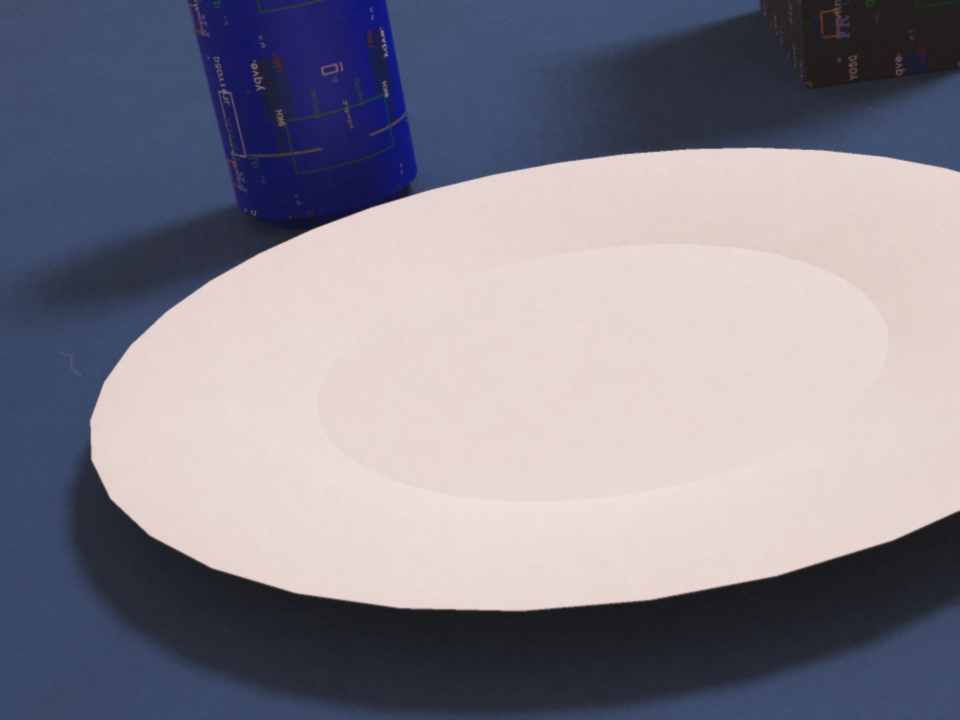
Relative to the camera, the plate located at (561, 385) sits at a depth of 30.3 cm.
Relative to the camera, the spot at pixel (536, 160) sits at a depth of 47.0 cm.
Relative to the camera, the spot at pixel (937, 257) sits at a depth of 31.8 cm.
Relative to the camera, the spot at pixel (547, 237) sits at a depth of 38.1 cm.
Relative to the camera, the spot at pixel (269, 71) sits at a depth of 41.4 cm.
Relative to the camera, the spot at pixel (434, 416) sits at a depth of 29.9 cm.
